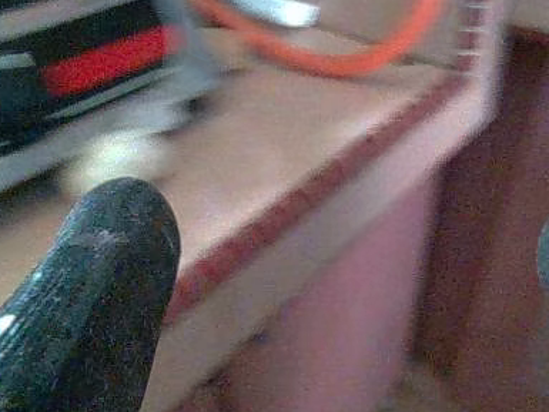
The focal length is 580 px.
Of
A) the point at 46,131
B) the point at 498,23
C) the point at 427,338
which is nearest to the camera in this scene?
the point at 46,131

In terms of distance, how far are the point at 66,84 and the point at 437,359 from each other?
2.346 feet

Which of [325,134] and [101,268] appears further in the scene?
[325,134]

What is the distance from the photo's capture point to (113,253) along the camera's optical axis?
77 millimetres

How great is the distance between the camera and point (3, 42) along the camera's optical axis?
29.5cm

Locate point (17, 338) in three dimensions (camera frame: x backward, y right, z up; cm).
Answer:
(-6.3, -2.7, -1.4)

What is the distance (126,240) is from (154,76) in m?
0.30

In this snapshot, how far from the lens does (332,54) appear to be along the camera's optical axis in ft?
1.57

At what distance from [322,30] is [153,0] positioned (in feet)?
0.67

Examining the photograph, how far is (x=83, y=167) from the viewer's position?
31.9 centimetres

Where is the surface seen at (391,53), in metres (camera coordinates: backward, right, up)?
(-0.411, 0.086, 0.111)

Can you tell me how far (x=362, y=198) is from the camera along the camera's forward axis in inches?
15.49

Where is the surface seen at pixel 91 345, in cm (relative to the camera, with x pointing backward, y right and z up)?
(-6.8, -2.1, -1.6)

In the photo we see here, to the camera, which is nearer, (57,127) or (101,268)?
(101,268)

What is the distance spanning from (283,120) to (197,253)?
5.46 inches

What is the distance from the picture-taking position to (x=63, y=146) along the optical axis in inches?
12.76

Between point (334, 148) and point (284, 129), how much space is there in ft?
0.13

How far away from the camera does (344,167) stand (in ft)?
1.19

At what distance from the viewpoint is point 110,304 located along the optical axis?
0.239ft

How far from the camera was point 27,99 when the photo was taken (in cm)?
30.4

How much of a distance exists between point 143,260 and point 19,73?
25.1 centimetres

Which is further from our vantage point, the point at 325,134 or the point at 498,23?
the point at 498,23

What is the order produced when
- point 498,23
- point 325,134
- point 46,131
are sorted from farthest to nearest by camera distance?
point 498,23 > point 325,134 > point 46,131
